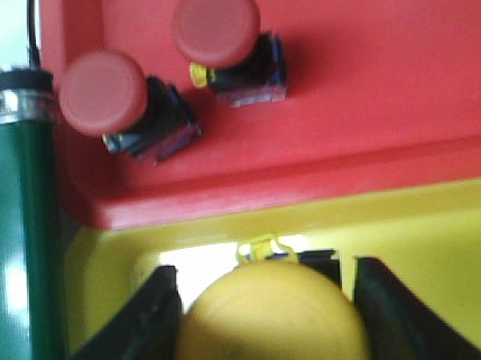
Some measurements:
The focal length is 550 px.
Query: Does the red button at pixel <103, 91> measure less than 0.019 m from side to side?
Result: no
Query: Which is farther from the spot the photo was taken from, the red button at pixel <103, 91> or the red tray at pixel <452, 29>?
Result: the red tray
